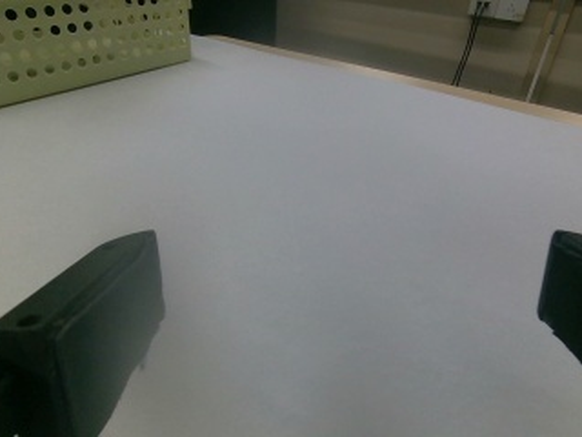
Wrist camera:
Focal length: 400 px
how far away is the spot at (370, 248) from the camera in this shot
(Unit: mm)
209 mm

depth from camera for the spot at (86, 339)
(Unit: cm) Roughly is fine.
6 cm

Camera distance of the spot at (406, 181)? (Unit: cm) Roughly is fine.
27 cm

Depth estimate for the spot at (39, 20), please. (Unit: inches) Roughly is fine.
14 in

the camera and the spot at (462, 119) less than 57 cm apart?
yes

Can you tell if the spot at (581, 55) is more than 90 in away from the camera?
no

